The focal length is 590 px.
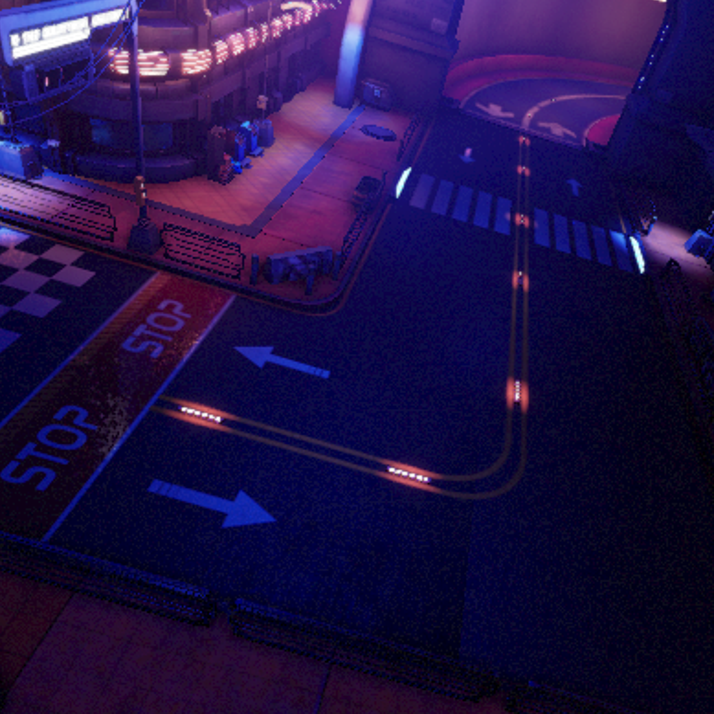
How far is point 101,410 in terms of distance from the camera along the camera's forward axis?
1503 centimetres

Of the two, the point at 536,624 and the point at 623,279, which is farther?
the point at 623,279

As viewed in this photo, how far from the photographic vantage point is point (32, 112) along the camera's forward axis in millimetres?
23956

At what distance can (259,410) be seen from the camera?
16.0 meters

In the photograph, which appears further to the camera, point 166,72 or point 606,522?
point 166,72

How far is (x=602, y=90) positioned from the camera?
62145 millimetres

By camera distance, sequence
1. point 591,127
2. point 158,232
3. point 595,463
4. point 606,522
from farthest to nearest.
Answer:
point 591,127 → point 158,232 → point 595,463 → point 606,522

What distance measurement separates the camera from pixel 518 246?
2777 cm

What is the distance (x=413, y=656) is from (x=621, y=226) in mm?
29359

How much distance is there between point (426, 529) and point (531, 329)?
11.0 m

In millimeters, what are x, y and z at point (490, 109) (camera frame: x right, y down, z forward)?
(10343, -18455, 46376)

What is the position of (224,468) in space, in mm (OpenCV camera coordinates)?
(-3146, 2768, 14203)

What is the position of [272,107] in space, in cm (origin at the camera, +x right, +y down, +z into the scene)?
(-443, -1332, 3423)

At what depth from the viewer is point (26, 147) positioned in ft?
75.1

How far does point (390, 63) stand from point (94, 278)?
27393 millimetres

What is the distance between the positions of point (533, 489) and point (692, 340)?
1173cm

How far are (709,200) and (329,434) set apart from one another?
98.4 ft

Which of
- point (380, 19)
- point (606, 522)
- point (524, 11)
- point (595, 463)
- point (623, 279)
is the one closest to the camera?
point (606, 522)

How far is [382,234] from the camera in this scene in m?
25.9

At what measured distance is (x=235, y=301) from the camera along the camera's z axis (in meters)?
19.8

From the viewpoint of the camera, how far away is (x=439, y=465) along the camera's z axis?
15562 millimetres

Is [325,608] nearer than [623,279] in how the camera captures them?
Yes

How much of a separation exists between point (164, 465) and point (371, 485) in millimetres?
4979
